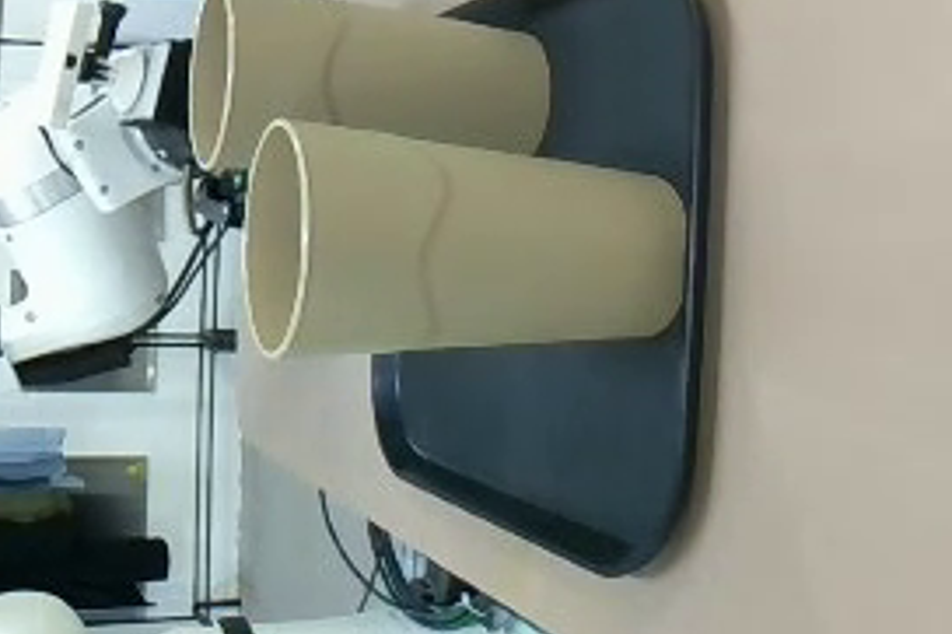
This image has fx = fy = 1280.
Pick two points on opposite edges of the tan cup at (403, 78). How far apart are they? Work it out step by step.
Physical size ≈ 16.8 cm
Endpoints: (194, 78), (547, 78)
Size in pixels = 547 - 194 = 353 px
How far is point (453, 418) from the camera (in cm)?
69.3
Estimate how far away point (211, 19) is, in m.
0.58
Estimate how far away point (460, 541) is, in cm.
68.7
